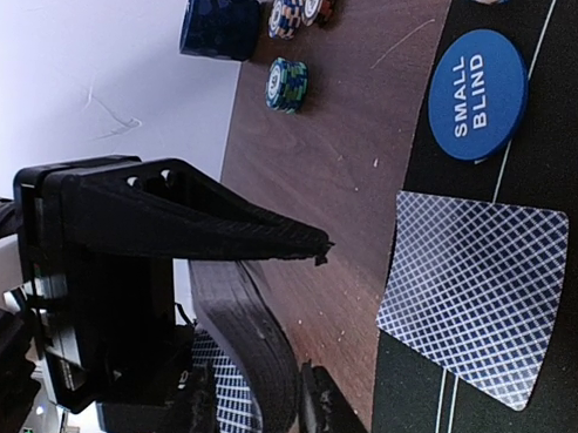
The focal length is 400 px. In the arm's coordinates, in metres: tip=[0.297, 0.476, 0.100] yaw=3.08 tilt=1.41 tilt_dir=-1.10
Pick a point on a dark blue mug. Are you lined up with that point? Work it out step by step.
Dark blue mug: at (222, 20)
Spot straight below the gripper: (259, 383)
Gap right in the picture: about -0.155 m
Gap up in the picture: about 0.382 m
Picture right, in the arm's axes = (cos(yaw), sin(yaw)) = (cos(3.08), sin(3.08)) = (-0.998, 0.062)
Picture up, in the arm's axes = (-sin(yaw), cos(yaw)) = (-0.062, -0.998)
Move = gap right * picture right + gap up * picture up = -0.155 * (-0.998, 0.062) + 0.382 * (-0.062, -0.998) = (0.131, -0.391) m
Goal = tip + move = (0.297, 0.476) + (0.131, -0.391) = (0.428, 0.085) m
Length of the move = sqrt(0.131^2 + (-0.391)^2) = 0.412 m
Lined up (within 0.02 m)? 0.412 >= 0.02, so no
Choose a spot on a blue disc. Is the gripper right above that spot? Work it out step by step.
Blue disc: at (480, 82)
Spot straight below the gripper: (259, 383)
Gap right in the picture: about 0.045 m
Gap up in the picture: about 0.088 m
Picture right, in the arm's axes = (cos(yaw), sin(yaw)) = (cos(3.08), sin(3.08)) = (-0.998, 0.062)
Picture up, in the arm's axes = (-sin(yaw), cos(yaw)) = (-0.062, -0.998)
Move = gap right * picture right + gap up * picture up = 0.045 * (-0.998, 0.062) + 0.088 * (-0.062, -0.998) = (-0.050, -0.085) m
Goal = tip + move = (0.297, 0.476) + (-0.050, -0.085) = (0.247, 0.391) m
Length of the move = sqrt((-0.050)^2 + (-0.085)^2) = 0.099 m
Lined up (within 0.02 m)? 0.099 >= 0.02, so no
